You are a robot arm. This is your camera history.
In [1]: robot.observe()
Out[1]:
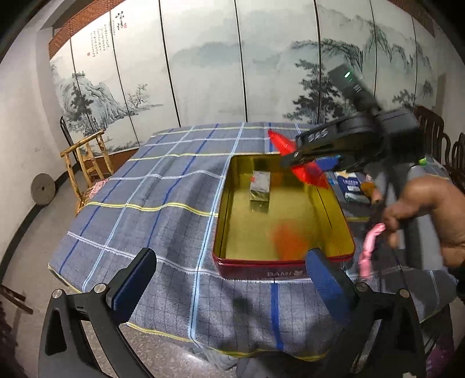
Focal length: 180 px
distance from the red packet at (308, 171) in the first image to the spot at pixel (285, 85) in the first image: 101.8 cm
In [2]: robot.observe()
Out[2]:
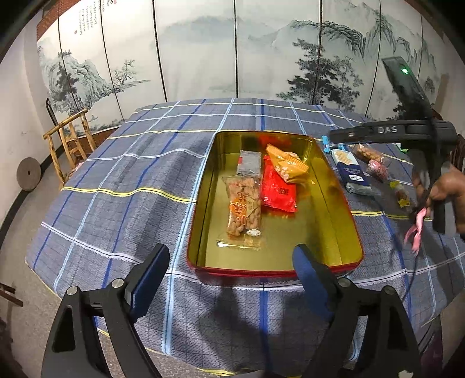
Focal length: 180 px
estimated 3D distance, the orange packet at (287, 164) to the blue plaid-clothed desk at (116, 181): 30.5 cm
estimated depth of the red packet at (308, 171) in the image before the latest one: 21.6 cm
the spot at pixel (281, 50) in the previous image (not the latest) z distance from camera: 78.1 cm
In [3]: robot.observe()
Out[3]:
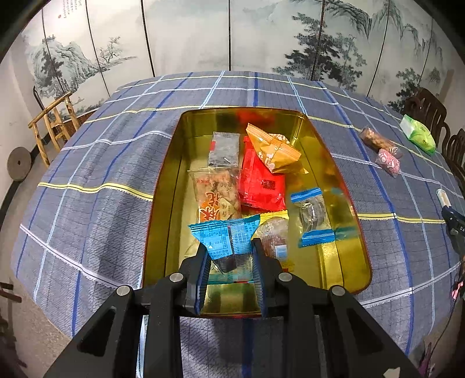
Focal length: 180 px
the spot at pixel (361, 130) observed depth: 29.9 cm
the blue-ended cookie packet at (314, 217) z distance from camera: 16.5 cm
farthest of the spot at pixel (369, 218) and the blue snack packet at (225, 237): the spot at pixel (369, 218)
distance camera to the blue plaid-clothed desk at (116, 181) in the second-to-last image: 29.5 cm
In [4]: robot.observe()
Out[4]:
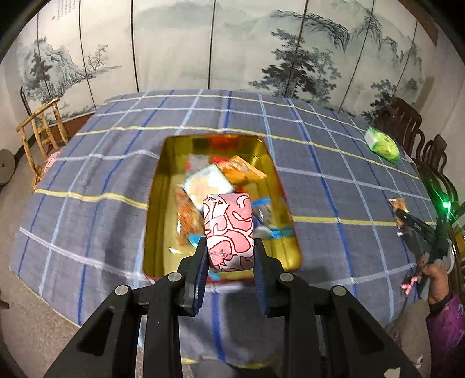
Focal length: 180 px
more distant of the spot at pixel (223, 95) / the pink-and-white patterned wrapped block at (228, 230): the spot at pixel (223, 95)
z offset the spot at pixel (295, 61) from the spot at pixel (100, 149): 47.6 cm
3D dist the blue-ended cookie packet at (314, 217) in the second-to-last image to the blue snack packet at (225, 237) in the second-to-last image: 10.5 cm
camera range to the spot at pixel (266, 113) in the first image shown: 109.3 cm
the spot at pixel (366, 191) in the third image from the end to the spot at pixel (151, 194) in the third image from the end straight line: 35.2 cm
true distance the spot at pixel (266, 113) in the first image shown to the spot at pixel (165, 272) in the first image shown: 114.7 cm
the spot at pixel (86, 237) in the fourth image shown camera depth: 21.0 cm
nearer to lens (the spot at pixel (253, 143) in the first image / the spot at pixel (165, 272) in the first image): the spot at pixel (165, 272) in the first image
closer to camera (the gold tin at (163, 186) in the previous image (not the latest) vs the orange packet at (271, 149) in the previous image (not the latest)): the gold tin
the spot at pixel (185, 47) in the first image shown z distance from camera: 82.8 cm
